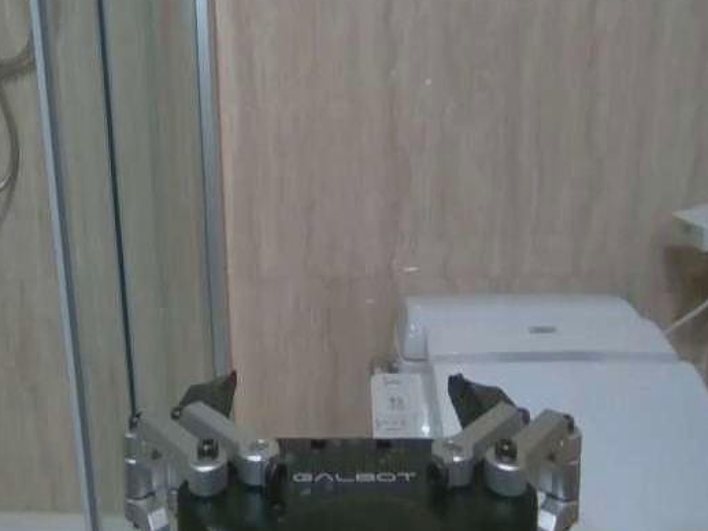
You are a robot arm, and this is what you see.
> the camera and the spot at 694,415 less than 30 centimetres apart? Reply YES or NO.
NO
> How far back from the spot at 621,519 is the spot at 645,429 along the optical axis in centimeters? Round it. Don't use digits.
Nine centimetres
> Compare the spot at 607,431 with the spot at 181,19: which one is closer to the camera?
The spot at 607,431
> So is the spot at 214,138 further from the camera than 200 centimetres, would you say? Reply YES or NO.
NO
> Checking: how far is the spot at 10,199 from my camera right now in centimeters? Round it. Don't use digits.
Ninety-seven centimetres
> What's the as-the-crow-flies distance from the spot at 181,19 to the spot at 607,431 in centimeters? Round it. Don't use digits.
Ninety centimetres
